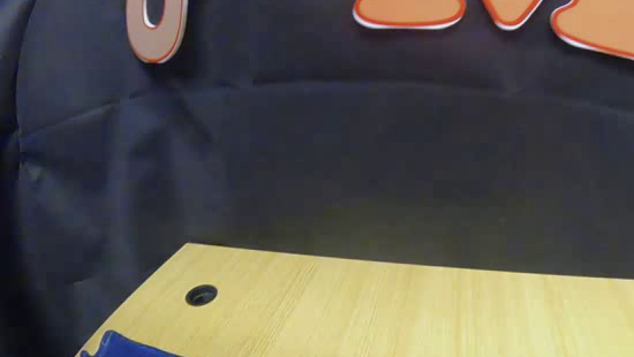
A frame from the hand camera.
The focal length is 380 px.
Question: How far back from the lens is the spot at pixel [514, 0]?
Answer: 310 mm.

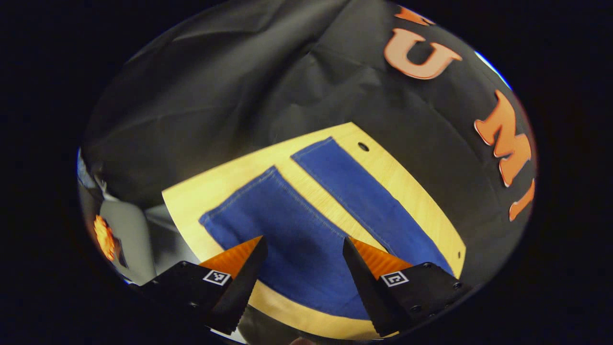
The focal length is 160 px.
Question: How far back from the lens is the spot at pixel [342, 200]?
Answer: 376 mm.

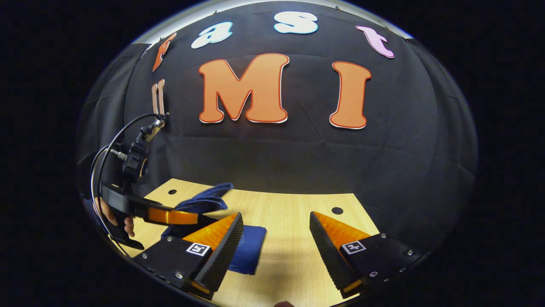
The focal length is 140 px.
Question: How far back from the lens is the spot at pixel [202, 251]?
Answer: 59 mm.

